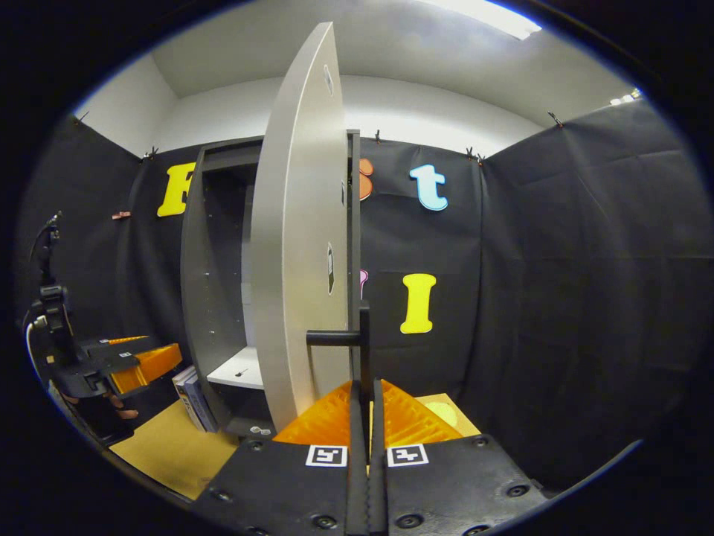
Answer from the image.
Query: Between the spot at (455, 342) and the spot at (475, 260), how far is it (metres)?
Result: 0.479 metres.
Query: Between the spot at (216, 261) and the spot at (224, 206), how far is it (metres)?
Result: 0.183 metres.
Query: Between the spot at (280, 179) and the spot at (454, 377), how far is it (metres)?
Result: 1.317 metres.
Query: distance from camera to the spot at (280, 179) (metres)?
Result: 0.107 metres.
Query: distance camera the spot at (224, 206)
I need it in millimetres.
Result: 593 millimetres.
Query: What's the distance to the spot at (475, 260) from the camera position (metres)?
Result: 1.084 metres.
